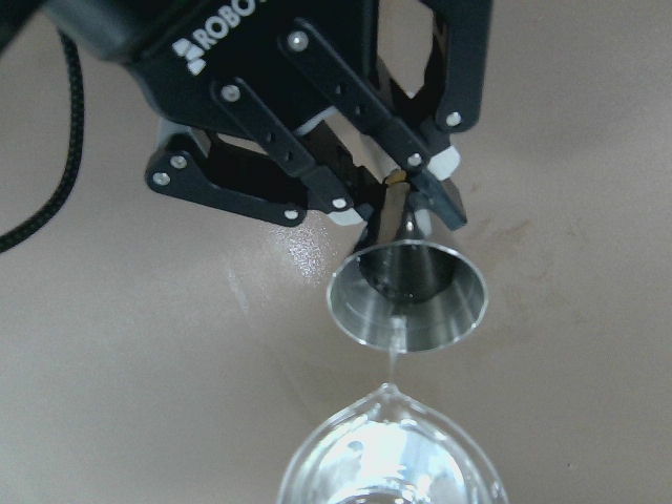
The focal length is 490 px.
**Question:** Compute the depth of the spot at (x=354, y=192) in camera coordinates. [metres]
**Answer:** It's about 0.169 metres away.

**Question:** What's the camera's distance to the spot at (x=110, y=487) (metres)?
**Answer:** It's about 0.477 metres away.

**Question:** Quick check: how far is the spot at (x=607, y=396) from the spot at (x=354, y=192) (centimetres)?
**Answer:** I'd say 28.5 centimetres.

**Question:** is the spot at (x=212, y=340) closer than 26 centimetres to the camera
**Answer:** no

